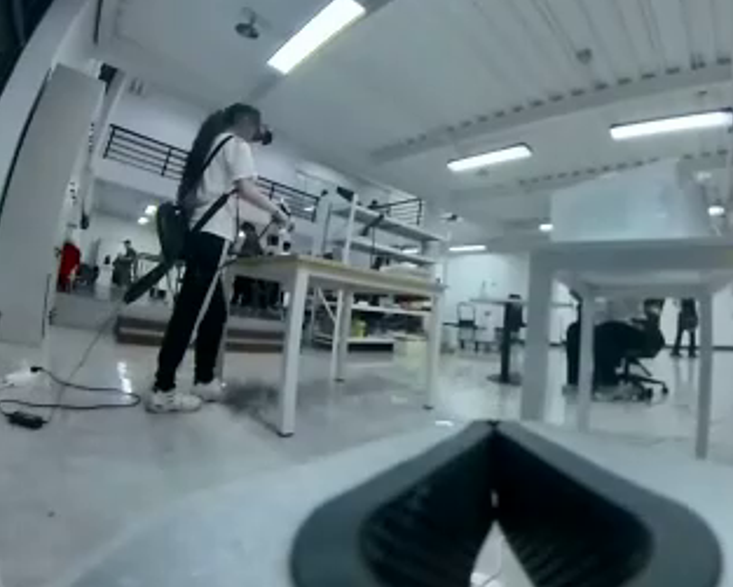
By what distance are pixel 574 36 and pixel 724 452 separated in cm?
288.0

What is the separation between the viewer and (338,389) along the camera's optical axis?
2316 mm

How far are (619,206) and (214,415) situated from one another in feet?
5.727

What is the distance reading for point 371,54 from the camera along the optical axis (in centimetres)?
275.2

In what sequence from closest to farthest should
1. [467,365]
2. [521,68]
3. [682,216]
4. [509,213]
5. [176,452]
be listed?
1. [682,216]
2. [176,452]
3. [521,68]
4. [467,365]
5. [509,213]

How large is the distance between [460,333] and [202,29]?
14.159 feet

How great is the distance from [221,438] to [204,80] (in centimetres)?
372.2

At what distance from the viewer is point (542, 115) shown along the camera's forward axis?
282.7 cm

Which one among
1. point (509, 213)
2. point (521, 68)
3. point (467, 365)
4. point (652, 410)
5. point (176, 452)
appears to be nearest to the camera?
point (176, 452)

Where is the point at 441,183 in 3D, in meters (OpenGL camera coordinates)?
(1.007, 1.550, -4.742)

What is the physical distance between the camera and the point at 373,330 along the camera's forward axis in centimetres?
443.4

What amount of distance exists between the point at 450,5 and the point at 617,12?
121.8 cm

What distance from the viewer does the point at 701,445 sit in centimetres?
86.6

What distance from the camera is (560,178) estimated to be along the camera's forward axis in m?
4.128

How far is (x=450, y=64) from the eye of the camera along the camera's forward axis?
2.654 meters

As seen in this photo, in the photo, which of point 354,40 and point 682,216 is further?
point 354,40

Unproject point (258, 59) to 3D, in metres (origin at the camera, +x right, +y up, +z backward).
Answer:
(-1.145, 2.163, -3.054)

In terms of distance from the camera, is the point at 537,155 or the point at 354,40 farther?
the point at 537,155

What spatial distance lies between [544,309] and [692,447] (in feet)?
3.980

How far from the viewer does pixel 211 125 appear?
166.7 cm

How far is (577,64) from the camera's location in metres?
2.197

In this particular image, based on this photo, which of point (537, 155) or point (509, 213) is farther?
point (509, 213)

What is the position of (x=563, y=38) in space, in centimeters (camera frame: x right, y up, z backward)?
(138.9, 197.3, -199.3)
